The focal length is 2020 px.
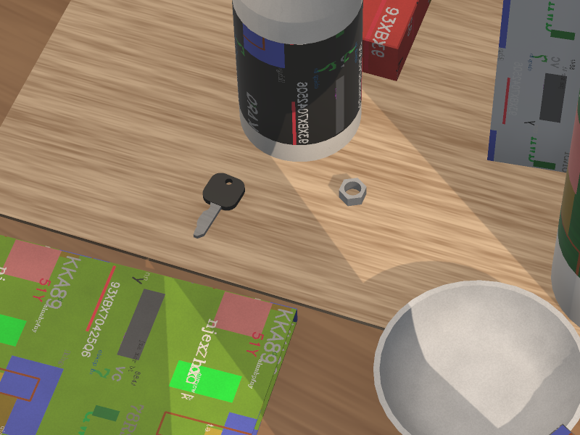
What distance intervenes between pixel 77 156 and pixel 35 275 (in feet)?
0.274

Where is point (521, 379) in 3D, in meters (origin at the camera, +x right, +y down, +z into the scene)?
(0.114, 0.080, 0.993)

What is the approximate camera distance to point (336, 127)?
1.062 metres

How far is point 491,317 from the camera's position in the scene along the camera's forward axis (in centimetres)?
100.5

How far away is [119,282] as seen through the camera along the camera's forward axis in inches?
40.33

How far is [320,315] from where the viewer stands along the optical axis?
3.362ft

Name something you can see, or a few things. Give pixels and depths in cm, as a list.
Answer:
- key (219, 199): 105.9 cm
- nut (352, 185): 106.4 cm

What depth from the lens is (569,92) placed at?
39.91 inches

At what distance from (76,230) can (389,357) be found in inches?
7.31

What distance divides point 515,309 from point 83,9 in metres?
0.314

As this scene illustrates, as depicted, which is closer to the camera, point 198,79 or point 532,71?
point 532,71

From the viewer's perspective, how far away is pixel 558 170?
1.068 meters

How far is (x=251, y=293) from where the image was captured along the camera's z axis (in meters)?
1.033

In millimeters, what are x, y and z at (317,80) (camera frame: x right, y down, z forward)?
(14, -70, 1022)

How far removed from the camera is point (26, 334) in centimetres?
100.8

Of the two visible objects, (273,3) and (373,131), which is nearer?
(273,3)

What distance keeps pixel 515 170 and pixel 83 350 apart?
0.821 feet

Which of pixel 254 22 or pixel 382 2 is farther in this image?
pixel 382 2
